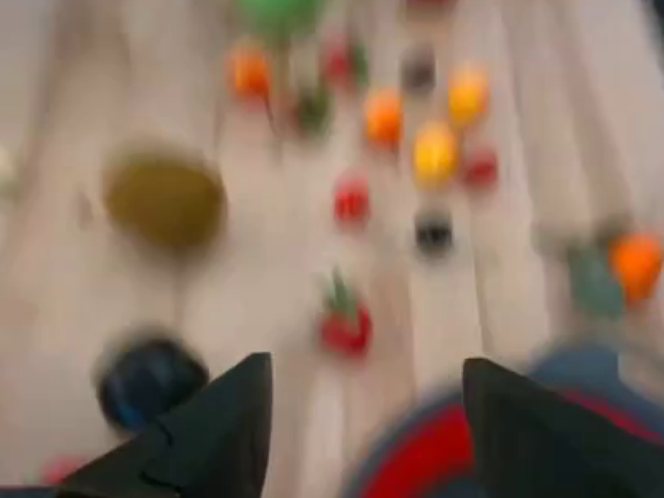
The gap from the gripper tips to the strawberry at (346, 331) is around 19.0 cm.
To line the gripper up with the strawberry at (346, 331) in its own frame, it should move 0.4 cm right and 7.1 cm down.
